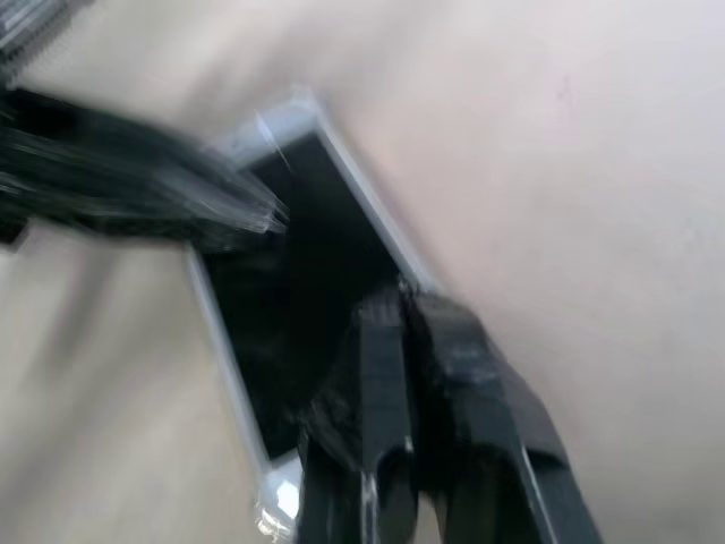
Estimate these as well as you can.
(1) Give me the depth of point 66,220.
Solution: Approximately 10.2 centimetres.
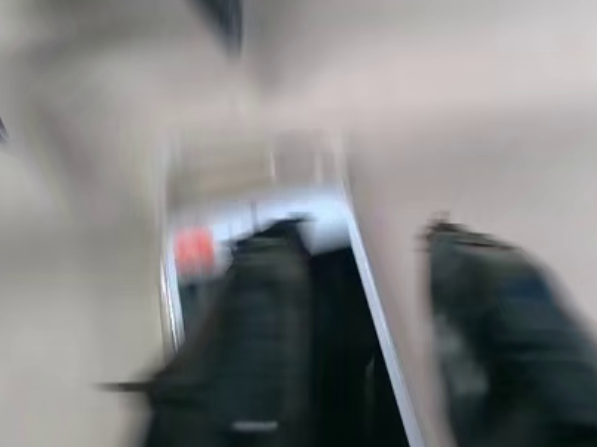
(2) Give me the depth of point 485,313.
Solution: Approximately 7.1 centimetres.
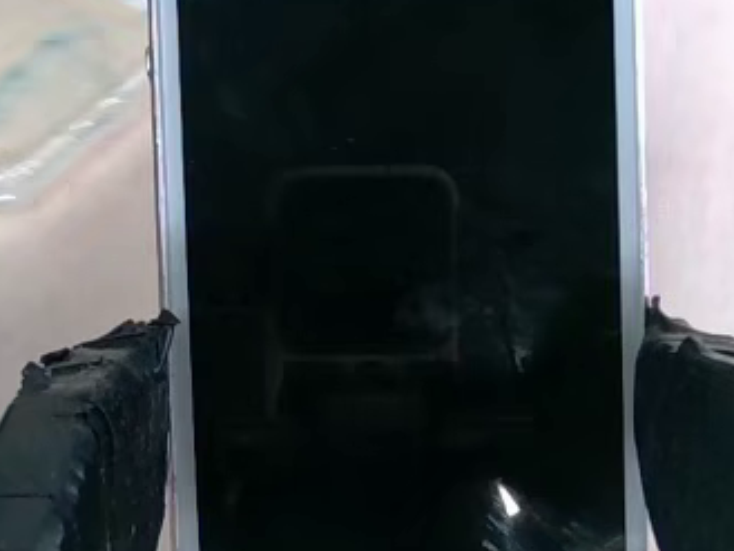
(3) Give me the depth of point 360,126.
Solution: Approximately 9.7 centimetres.
